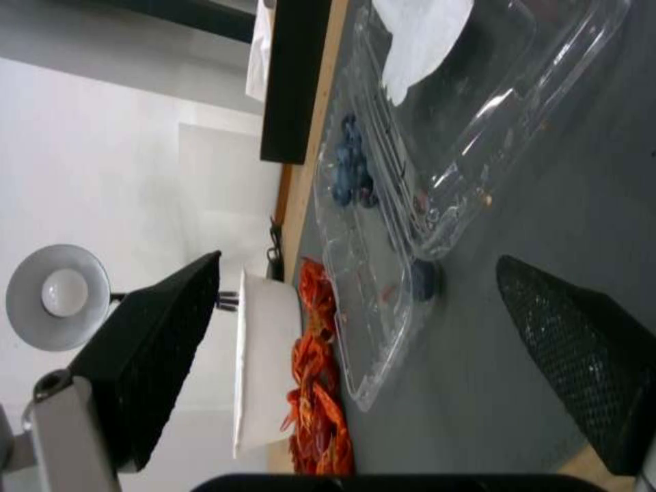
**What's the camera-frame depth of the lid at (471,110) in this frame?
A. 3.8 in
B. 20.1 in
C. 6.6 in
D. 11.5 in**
C.

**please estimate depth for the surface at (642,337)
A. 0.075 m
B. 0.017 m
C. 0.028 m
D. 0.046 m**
A.

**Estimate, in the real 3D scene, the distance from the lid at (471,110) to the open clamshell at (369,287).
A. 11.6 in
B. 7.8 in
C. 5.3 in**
C.

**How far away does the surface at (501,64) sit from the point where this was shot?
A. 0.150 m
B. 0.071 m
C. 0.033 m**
A.

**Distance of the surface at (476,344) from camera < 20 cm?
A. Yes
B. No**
A.

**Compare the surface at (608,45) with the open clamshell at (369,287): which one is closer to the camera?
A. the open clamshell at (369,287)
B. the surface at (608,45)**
B.

